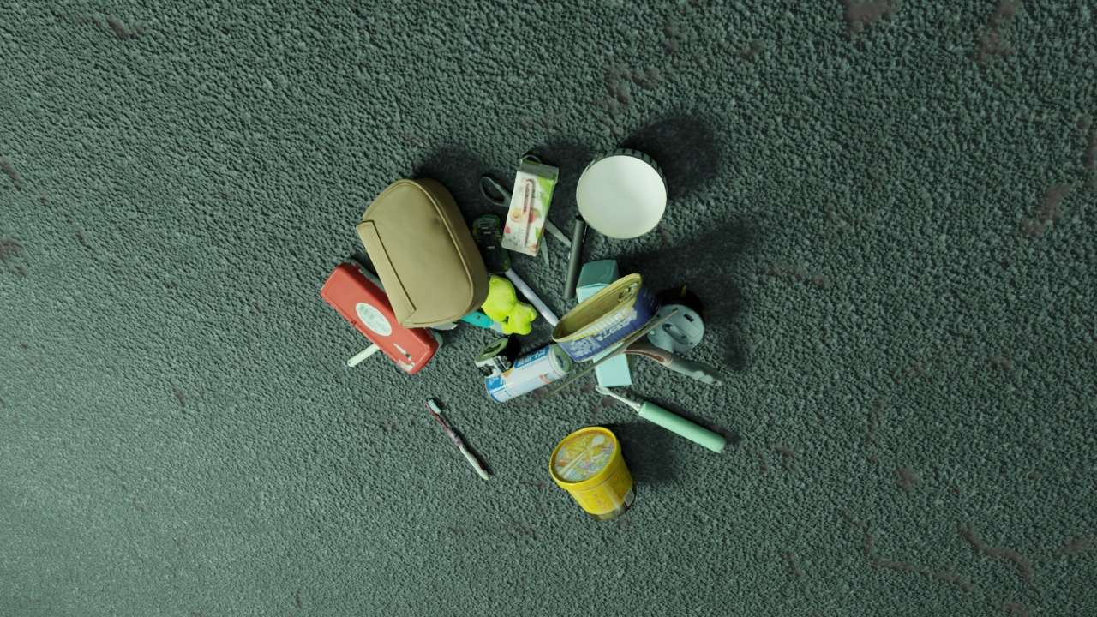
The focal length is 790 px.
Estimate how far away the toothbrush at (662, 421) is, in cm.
122.8
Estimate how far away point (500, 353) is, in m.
1.191
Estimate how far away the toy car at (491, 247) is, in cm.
111.9
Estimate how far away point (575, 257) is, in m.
1.100
